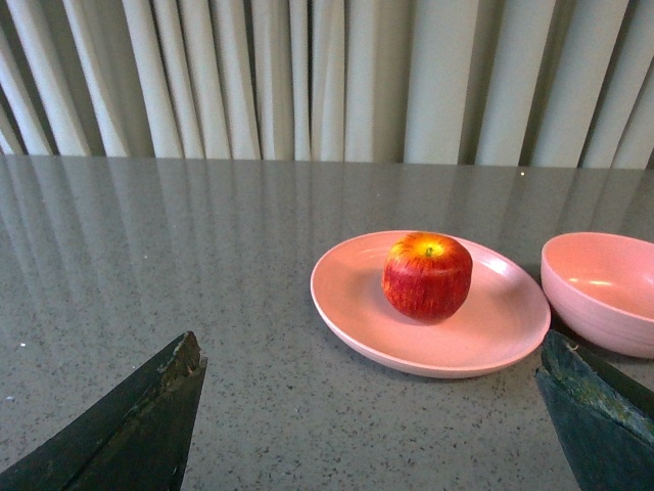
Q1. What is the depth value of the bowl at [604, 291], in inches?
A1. It's about 14.7in away.

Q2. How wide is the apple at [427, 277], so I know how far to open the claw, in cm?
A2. Approximately 6.7cm.

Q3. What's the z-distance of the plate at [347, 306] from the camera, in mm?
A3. I'd estimate 350mm.

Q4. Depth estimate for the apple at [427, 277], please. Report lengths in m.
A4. It's roughly 0.301m from the lens.

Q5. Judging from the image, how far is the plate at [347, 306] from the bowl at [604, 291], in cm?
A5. I'd say 24.0cm.

